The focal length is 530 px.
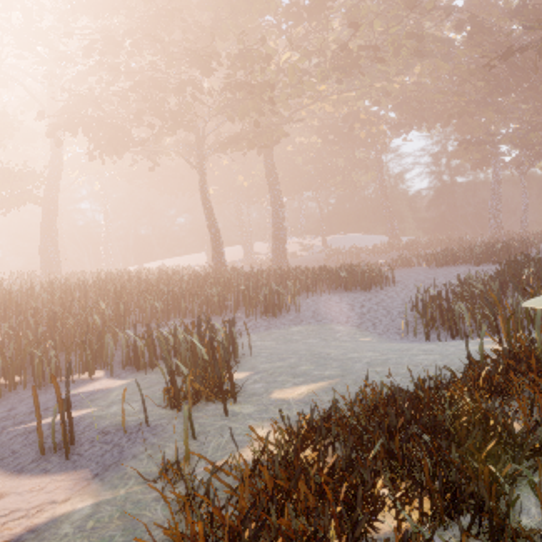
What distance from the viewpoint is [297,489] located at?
4.83 m

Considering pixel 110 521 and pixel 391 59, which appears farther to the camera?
pixel 391 59

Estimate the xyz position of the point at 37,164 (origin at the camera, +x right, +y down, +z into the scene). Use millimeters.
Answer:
(-27225, -12679, 59712)

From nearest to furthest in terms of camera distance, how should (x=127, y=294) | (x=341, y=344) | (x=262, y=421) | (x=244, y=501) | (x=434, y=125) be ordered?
(x=244, y=501), (x=262, y=421), (x=341, y=344), (x=127, y=294), (x=434, y=125)

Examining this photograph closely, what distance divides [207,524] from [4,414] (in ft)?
23.8

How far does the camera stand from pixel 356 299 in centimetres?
2407

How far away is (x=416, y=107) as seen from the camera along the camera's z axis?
57256mm

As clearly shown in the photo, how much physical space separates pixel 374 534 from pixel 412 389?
391 centimetres

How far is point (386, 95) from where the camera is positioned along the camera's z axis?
4679cm

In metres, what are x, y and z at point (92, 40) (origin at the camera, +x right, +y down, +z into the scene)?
(-9.60, -12.47, 27.08)

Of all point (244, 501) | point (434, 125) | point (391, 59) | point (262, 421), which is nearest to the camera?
point (244, 501)

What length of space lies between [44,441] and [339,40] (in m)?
38.1

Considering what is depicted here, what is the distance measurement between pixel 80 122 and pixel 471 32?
30783 millimetres

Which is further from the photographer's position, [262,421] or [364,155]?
[364,155]

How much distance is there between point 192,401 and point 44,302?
1386cm

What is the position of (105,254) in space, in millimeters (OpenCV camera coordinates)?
(-22551, -2653, 71504)

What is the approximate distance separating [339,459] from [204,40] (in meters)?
31.5

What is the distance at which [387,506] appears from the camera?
4.66 metres

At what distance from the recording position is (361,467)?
4.61 metres

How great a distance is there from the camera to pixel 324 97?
1708 inches

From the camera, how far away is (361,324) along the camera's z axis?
1854 cm

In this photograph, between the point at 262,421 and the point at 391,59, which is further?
the point at 391,59

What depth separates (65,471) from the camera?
21.7ft
